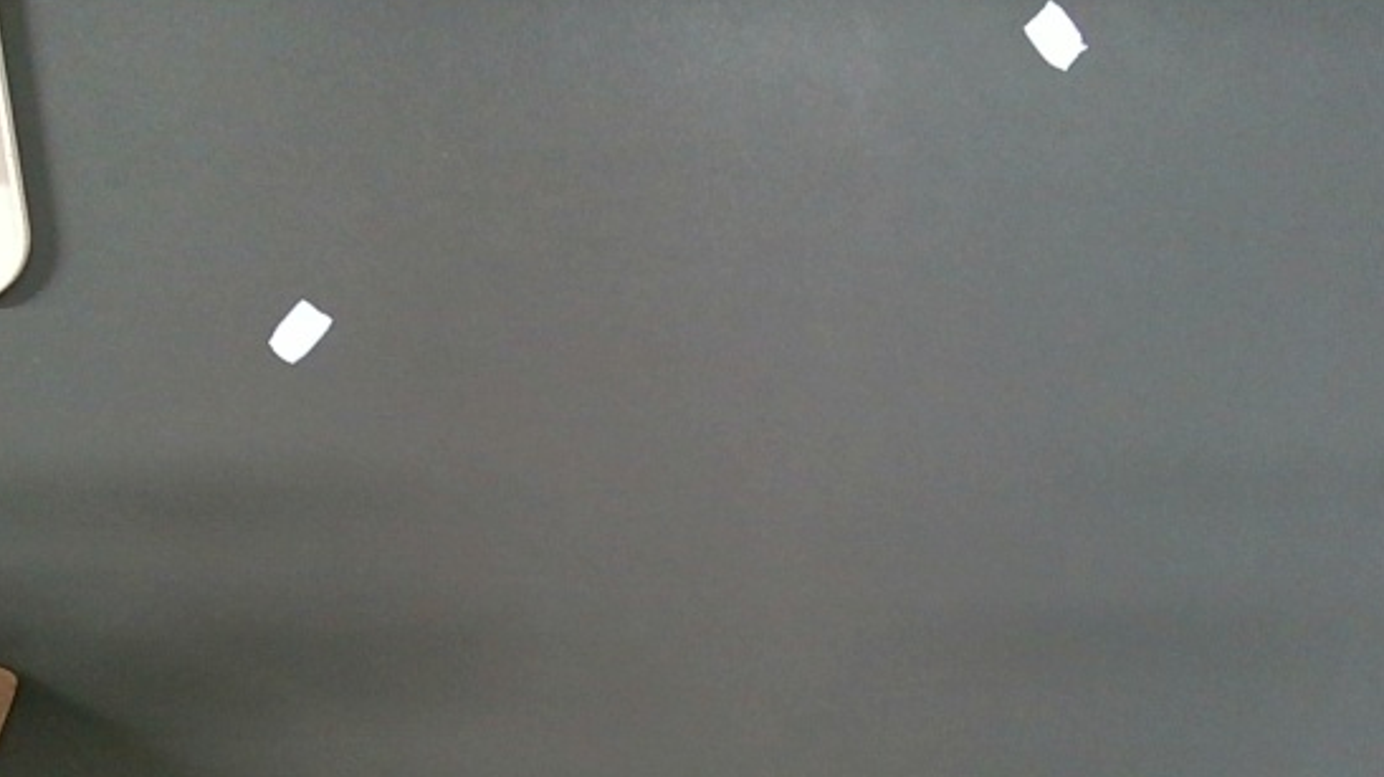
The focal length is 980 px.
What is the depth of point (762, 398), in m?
0.490
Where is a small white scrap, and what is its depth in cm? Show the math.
Position in the image: (1053, 34)
Edge pixels: (1034, 15), (1077, 58)
Apparent size = √((1077 - 1034)² + (58 - 15)²) = 61 px
Real size ≈ 2.9 cm
Distance = focal length · real size / apparent size = 980 · 2.9 / 61 = 46.6 cm
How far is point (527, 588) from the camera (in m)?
0.512
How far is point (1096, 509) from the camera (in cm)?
52.3
